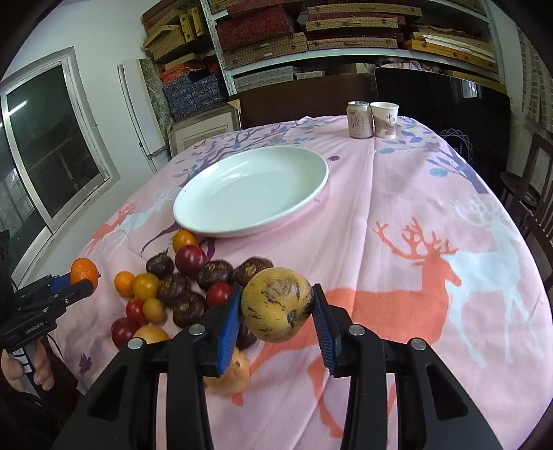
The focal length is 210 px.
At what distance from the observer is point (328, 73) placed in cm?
103.4

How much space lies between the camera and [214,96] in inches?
49.39

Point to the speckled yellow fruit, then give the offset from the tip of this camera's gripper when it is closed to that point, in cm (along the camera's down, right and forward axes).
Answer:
[276,304], offset (-0.4, -0.2, -3.2)

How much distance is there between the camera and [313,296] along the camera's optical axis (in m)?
0.107

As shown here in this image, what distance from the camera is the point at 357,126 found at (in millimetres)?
442

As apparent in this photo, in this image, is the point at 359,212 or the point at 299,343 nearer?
the point at 299,343

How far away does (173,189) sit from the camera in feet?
1.502

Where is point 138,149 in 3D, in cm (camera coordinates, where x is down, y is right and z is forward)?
(-63.8, -102.9, 122.9)

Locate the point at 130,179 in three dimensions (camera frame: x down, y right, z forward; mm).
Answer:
(-404, -1051, 1210)

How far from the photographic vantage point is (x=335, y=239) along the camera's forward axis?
237 millimetres

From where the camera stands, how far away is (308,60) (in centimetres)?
98.1

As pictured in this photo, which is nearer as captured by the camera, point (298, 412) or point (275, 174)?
point (298, 412)

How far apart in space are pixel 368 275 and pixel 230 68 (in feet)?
4.792

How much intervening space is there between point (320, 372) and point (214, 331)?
10.5 centimetres

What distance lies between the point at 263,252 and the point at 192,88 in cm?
163.1

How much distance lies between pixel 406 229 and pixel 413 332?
0.417 ft

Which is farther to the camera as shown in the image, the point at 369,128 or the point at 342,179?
the point at 369,128

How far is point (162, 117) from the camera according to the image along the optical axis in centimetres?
134.7
